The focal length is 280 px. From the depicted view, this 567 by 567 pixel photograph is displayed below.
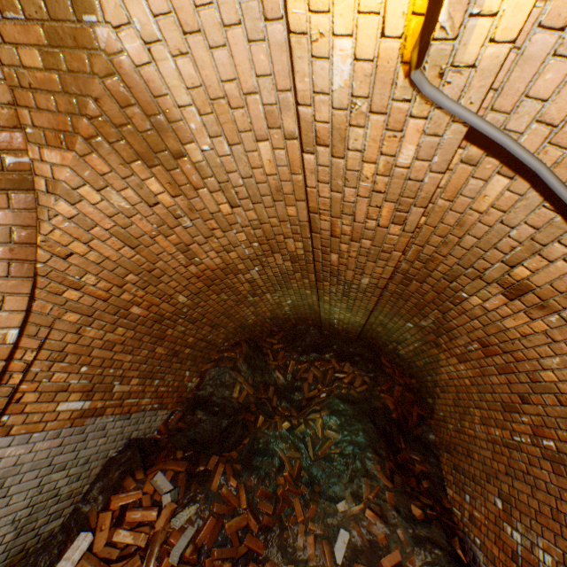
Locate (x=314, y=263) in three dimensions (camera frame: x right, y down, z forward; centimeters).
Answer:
(38, -25, 351)

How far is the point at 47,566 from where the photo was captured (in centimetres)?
294

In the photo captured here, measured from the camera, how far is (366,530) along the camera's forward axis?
3.43 meters

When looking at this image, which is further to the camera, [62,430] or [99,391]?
[99,391]

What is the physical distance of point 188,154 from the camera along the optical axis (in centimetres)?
187

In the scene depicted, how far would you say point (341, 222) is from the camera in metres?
2.29

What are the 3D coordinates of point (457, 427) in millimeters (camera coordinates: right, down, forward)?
(2552, 2111, 4156)

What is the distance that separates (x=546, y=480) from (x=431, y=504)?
1726 millimetres

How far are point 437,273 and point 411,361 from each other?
3.03 metres

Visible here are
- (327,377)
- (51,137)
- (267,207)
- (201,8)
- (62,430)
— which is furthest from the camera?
(327,377)

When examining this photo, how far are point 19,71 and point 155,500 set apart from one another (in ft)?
13.4

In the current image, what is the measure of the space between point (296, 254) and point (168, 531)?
3.28 meters

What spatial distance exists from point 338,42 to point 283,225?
1682 millimetres

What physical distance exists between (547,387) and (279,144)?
2.77 metres

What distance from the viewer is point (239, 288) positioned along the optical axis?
4.01m

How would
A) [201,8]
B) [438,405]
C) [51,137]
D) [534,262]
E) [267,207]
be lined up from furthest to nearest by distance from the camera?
[438,405], [267,207], [534,262], [51,137], [201,8]

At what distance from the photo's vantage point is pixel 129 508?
3.13 metres

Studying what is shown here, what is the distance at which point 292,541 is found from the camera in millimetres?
3445

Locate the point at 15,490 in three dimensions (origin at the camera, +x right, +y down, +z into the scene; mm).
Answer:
(-2413, 1863, 2553)

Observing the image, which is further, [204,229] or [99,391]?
[99,391]

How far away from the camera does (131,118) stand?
61.9 inches

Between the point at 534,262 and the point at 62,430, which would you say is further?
the point at 62,430

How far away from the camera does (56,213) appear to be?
1.85 m
